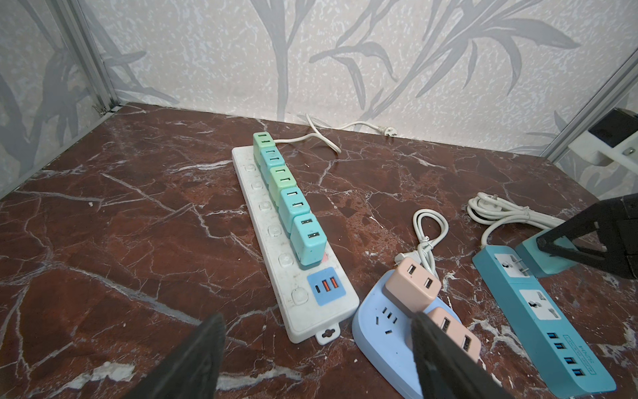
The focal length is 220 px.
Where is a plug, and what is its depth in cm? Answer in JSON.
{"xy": [413, 284], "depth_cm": 21.3}
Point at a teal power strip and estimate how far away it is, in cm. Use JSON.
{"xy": [572, 371], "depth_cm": 22.3}
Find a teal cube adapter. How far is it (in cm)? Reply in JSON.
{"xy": [309, 240], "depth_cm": 22.7}
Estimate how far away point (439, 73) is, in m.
0.536
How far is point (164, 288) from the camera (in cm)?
24.6
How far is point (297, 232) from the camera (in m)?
0.239
